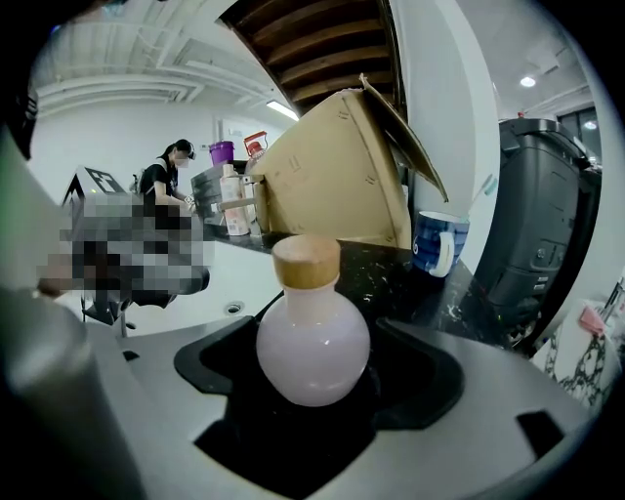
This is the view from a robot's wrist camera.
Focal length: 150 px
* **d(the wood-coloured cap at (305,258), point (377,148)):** 265 millimeters
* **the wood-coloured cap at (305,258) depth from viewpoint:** 49 millimeters
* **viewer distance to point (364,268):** 235 millimeters
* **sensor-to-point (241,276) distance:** 246 millimeters
